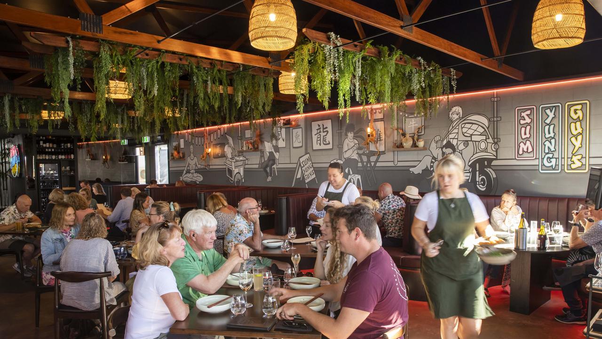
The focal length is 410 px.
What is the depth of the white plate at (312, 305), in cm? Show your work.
Edges: (290, 298), (324, 307)
Physical size ~ 20.7 cm
Size in the image = sqrt((324 - 290)**2 + (307 - 298)**2) = 35 px
Depth = focal length * physical size / size in the image = 410 * 20.7 / 35 = 242.5 cm
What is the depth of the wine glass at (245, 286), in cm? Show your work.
Edges: (247, 270), (247, 307)
Physical size ~ 22.8 cm
Size in the image = 307 - 270 = 37 px
Depth = focal length * physical size / size in the image = 410 * 22.8 / 37 = 252.6 cm
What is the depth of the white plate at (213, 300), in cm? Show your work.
Edges: (195, 304), (231, 304)
Physical size ~ 20.8 cm
Size in the image = 231 - 195 = 36 px
Depth = focal length * physical size / size in the image = 410 * 20.8 / 36 = 236.9 cm
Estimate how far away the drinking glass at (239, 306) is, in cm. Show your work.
Edges: (238, 294), (238, 315)
Physical size ~ 11.6 cm
Size in the image = 315 - 294 = 21 px
Depth = focal length * physical size / size in the image = 410 * 11.6 / 21 = 226.5 cm
